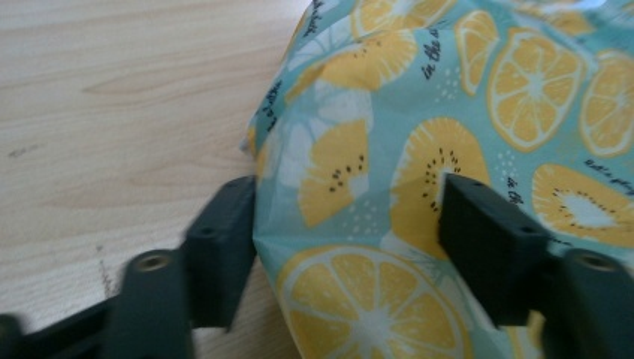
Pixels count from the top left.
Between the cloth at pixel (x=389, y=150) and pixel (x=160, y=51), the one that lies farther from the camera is pixel (x=160, y=51).
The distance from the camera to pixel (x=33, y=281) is 13 centimeters.
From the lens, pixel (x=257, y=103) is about 18 centimeters away.
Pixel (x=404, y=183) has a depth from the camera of 9 centimeters.
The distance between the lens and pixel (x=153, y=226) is 14 centimeters.
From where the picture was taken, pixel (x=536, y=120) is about 13 centimeters away.
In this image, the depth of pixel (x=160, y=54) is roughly 18 centimeters.
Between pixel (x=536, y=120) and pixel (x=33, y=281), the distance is 21 centimeters.
